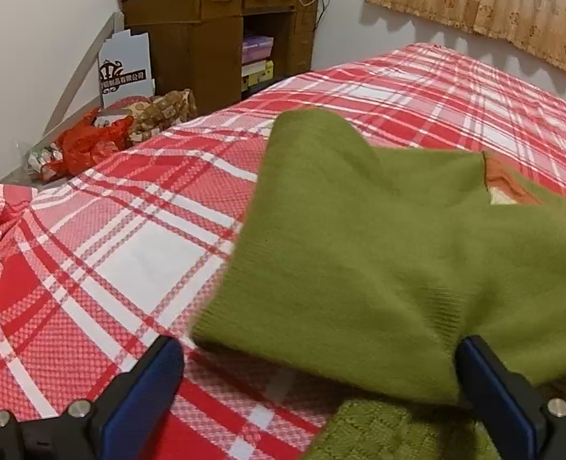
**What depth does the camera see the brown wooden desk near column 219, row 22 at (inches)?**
47.9 inches

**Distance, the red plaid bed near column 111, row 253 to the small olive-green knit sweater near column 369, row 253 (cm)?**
12.0 centimeters

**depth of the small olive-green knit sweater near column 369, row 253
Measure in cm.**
11.5 centimeters

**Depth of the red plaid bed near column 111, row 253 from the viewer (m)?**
0.146 meters

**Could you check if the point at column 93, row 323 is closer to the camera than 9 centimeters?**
nope

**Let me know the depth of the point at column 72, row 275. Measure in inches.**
5.3 inches

